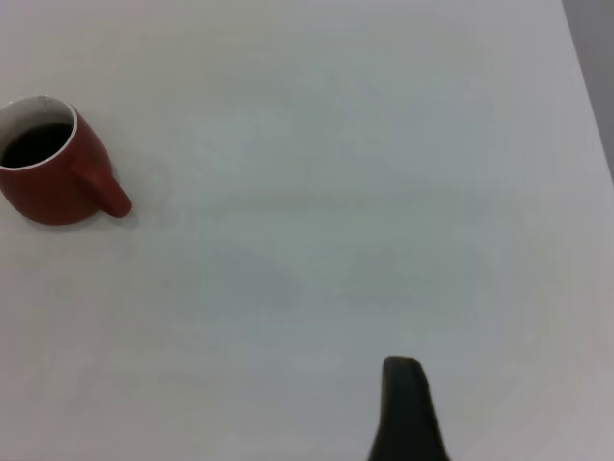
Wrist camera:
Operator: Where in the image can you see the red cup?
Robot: x=52, y=164
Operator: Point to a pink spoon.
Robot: There isn't a pink spoon in this view.
